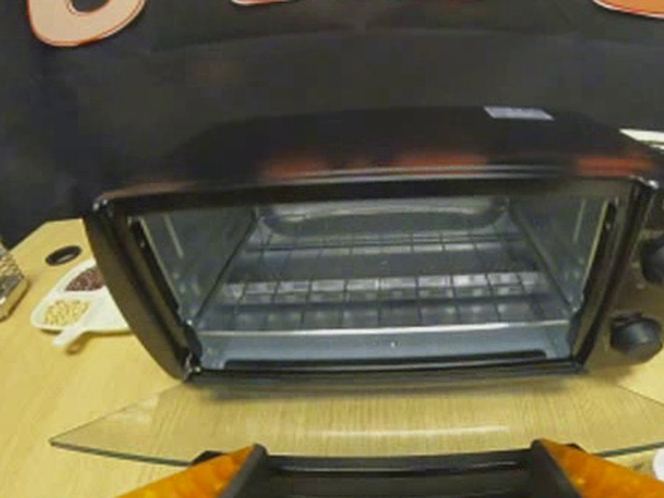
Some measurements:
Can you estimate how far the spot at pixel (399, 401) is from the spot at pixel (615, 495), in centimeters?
24.5 centimeters
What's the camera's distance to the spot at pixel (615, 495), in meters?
0.090 meters
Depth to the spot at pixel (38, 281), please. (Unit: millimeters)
587 millimeters
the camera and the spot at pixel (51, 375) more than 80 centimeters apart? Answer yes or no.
No
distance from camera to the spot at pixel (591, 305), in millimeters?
268 millimeters
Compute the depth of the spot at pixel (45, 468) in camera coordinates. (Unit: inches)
11.8 inches
